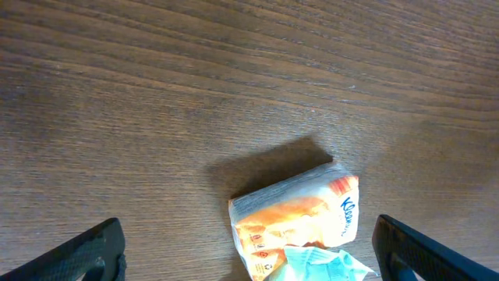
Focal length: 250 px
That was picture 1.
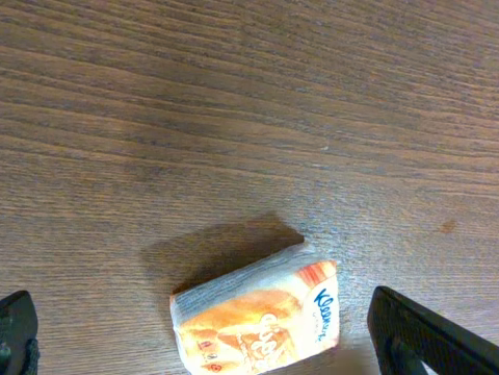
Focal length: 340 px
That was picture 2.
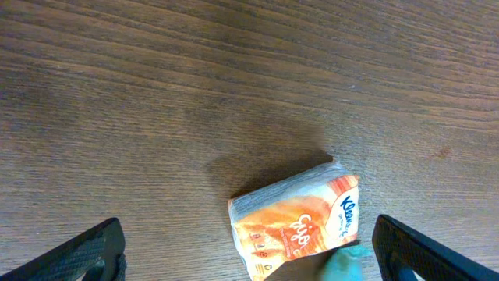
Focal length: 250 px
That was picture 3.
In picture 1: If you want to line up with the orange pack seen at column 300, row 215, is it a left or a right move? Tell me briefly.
My answer: right.
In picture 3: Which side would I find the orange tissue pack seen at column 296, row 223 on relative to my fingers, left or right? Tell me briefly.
Right, I think.
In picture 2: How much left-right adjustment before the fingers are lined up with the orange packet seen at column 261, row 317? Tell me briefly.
Looks like 2.5 cm to the right.
